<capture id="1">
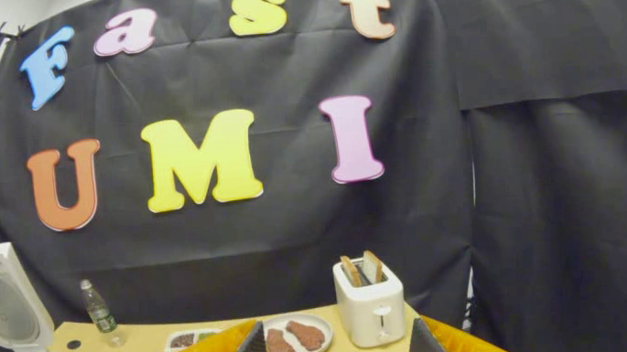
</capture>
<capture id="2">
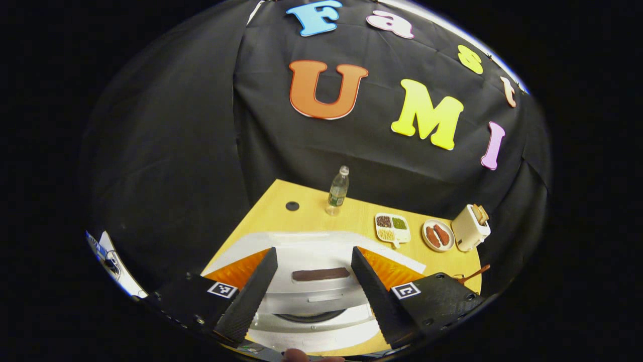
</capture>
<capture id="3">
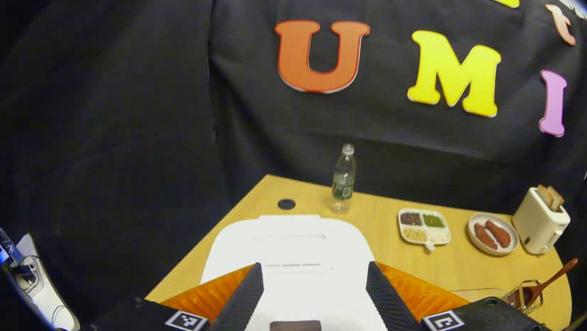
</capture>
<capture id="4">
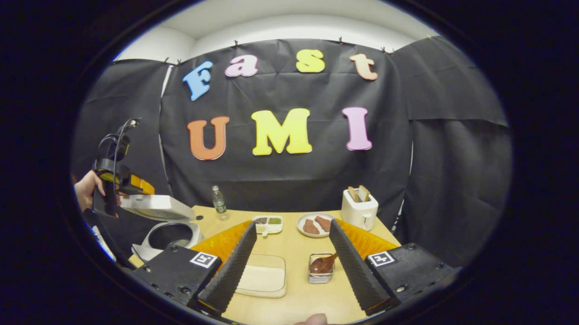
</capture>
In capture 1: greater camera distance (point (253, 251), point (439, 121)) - Point (439, 121).
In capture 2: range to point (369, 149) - 25.0 inches.
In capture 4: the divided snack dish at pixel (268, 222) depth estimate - 27.4 inches.
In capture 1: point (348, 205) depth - 35.8 inches.
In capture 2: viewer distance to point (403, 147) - 23.3 inches.
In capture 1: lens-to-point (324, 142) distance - 35.9 inches.
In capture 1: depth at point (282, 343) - 22.6 inches.
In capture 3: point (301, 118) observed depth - 30.2 inches.
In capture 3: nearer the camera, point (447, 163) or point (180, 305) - Point (180, 305).
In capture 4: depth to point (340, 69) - 32.2 inches.
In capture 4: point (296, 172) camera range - 34.7 inches.
